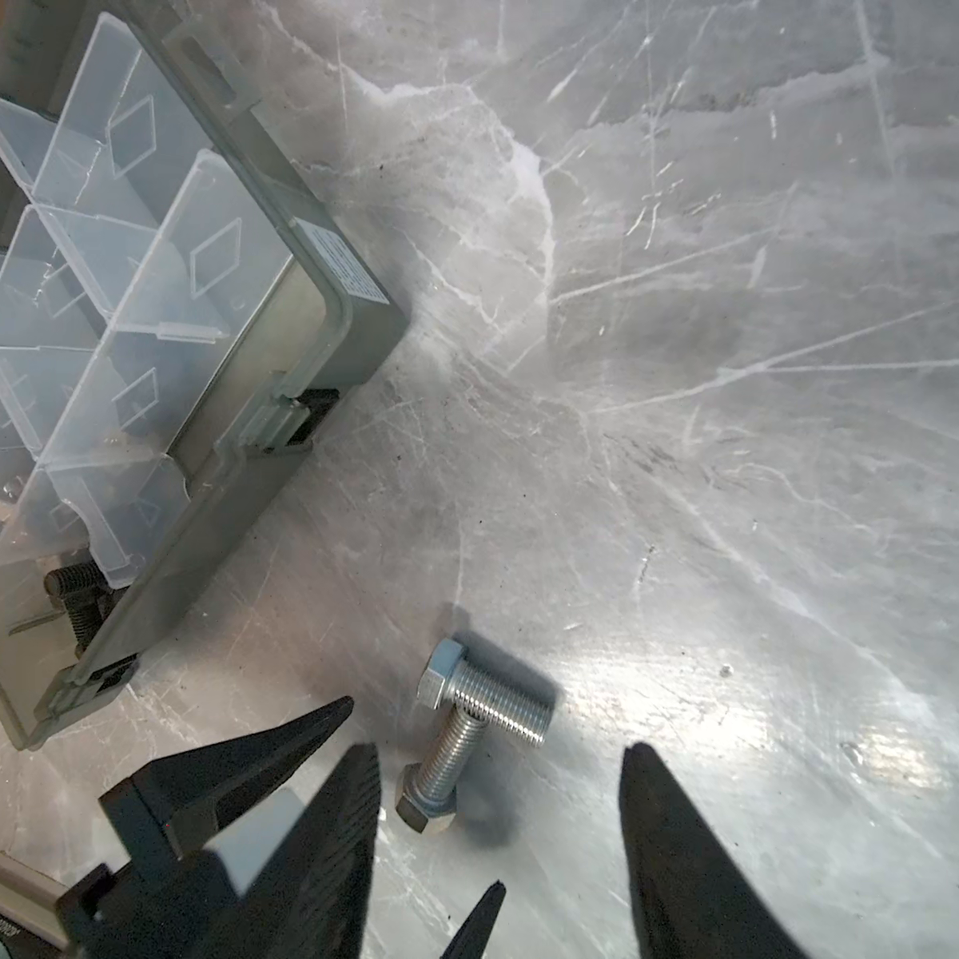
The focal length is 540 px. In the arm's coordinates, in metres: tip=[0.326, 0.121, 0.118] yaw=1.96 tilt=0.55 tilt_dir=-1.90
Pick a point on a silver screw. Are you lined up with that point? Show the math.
Silver screw: at (455, 681)
Going straight down, the gripper lands at: (621, 584)
Gap right in the image ≈ -0.057 m
Gap up in the image ≈ -0.037 m
Image right, in the arm's axes = (cos(yaw), sin(yaw)) = (cos(1.96), sin(1.96)) = (-0.379, 0.925)
Image up, in the arm's axes = (-sin(yaw), cos(yaw)) = (-0.925, -0.379)
Move = gap right * image right + gap up * image up = -0.057 * (-0.379, 0.925) + (-0.037) * (-0.925, -0.379) = (0.056, -0.039) m
New position = tip + move = (0.326, 0.121) + (0.056, -0.039) = (0.382, 0.082) m
Distance to move = sqrt(0.056^2 + (-0.039)^2) = 0.068 m
Lined up (within 0.02 m)? 0.068 >= 0.02, so no
